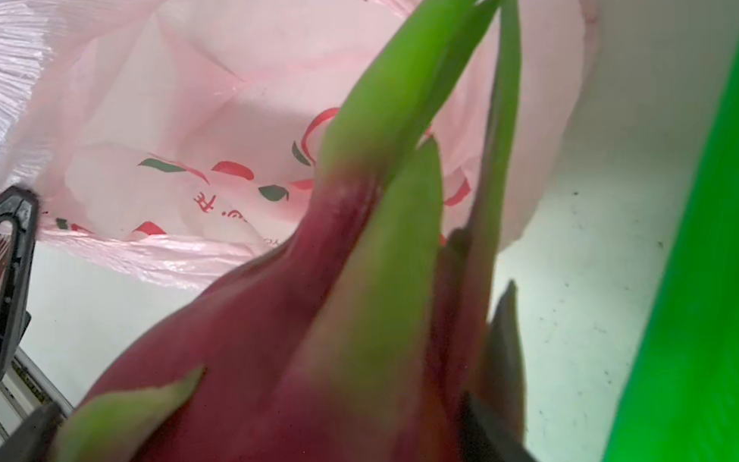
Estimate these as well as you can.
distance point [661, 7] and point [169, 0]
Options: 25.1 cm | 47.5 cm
25.1 cm
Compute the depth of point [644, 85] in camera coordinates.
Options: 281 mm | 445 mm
281 mm
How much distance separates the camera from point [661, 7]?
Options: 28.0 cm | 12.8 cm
28.0 cm
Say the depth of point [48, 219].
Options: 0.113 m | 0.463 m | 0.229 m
0.229 m
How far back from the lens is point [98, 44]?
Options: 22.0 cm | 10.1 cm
22.0 cm
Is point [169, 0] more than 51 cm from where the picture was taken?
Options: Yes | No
No
